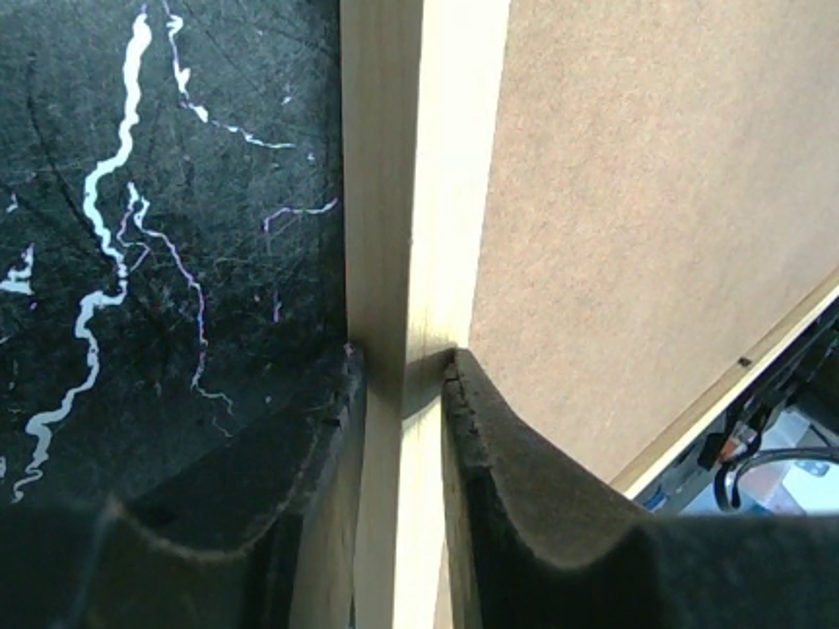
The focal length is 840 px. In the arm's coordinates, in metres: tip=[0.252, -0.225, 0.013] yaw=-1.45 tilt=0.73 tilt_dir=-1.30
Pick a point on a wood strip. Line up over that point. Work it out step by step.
Wood strip: pixel (401, 364)
Spot straight below the gripper: (395, 357)
Error right in the image: about -0.003 m
Error up in the image: about 0.006 m
Image right, in the arm's axes = (cos(yaw), sin(yaw)) = (cos(-1.45), sin(-1.45)) = (0.121, -0.993)
Image up, in the arm's axes = (-sin(yaw), cos(yaw)) = (0.993, 0.121)
Move = error right * image right + error up * image up = -0.003 * (0.121, -0.993) + 0.006 * (0.993, 0.121) = (0.006, 0.004) m
Goal = tip + move = (0.252, -0.225) + (0.006, 0.004) = (0.258, -0.221) m
Distance to move = sqrt(0.006^2 + 0.004^2) = 0.007 m
Lined up before moving (within 0.02 m)? 0.007 < 0.02, so yes
